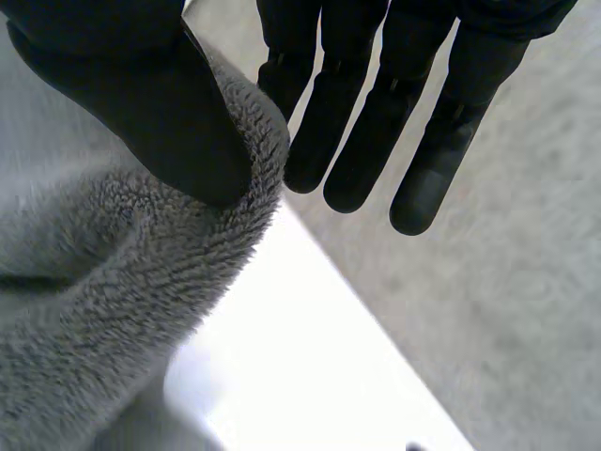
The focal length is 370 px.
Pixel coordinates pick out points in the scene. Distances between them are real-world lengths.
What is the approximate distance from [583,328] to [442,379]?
233 millimetres

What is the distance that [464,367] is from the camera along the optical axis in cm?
63.5

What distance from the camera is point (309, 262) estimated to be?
2.155ft

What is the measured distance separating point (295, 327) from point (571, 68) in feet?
1.85

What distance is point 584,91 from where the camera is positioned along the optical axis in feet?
1.80

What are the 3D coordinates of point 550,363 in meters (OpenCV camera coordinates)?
(0.401, 0.222, 0.579)

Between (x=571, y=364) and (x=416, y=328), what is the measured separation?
0.23 m

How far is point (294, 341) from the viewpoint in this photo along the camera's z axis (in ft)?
1.50

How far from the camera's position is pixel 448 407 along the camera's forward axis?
2.126ft

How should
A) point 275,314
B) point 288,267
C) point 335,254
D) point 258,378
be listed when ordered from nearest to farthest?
point 258,378, point 275,314, point 288,267, point 335,254

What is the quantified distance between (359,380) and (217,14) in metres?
0.82

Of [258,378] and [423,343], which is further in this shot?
[423,343]

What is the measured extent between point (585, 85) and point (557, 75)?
41mm

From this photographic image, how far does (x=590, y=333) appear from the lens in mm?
555

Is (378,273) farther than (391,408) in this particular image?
Yes

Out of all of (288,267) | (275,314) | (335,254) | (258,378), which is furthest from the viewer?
(335,254)

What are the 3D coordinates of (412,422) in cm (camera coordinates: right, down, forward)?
(16.9, 29.2, 53.7)

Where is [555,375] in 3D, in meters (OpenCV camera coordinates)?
(0.406, 0.240, 0.576)

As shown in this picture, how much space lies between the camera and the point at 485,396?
0.62 m

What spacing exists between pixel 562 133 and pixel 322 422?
54.4 centimetres

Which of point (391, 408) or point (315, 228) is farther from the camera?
point (315, 228)

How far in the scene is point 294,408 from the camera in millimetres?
384

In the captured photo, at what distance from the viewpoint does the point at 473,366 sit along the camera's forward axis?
62.8 centimetres
